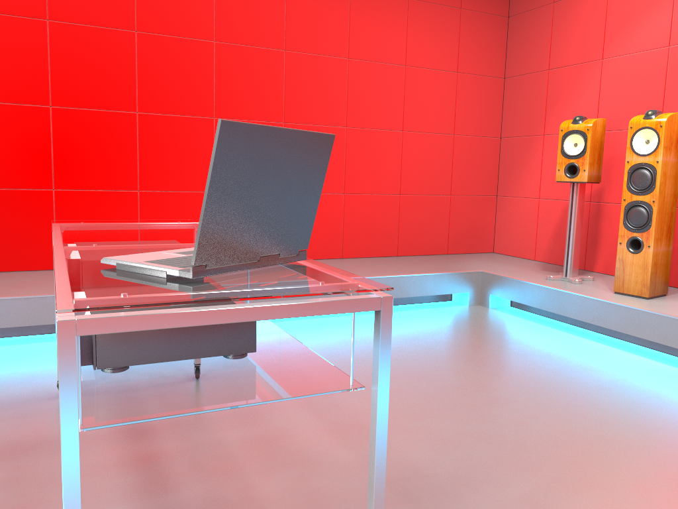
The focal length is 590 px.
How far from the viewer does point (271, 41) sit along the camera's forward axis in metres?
4.09

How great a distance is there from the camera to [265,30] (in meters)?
4.06

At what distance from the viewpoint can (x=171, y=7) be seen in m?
3.78

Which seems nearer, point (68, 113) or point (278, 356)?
point (278, 356)

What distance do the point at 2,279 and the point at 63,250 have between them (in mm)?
2298

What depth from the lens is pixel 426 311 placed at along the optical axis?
13.0 ft

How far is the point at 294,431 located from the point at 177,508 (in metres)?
0.56

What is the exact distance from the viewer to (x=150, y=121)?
381 centimetres

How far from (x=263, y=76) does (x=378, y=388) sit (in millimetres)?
3420

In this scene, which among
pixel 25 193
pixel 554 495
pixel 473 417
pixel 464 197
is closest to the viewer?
pixel 554 495

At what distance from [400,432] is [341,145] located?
109 inches

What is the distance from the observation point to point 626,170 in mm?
3344

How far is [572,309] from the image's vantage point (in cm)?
344

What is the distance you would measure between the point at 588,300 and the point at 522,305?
30.1 inches

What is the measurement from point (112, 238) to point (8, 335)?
182cm

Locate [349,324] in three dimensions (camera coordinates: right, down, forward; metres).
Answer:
(0.06, 0.42, 3.55)

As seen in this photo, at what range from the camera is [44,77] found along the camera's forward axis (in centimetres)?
351

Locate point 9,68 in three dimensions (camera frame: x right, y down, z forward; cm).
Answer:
(-192, -108, 343)

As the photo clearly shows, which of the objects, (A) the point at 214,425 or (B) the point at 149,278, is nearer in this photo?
(B) the point at 149,278

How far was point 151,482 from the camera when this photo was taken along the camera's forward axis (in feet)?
5.52

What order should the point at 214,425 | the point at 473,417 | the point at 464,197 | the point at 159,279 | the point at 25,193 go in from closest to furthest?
the point at 159,279 → the point at 214,425 → the point at 473,417 → the point at 25,193 → the point at 464,197

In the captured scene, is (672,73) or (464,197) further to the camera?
(464,197)

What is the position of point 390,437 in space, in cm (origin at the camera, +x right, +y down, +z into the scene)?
(18, 63, 203)
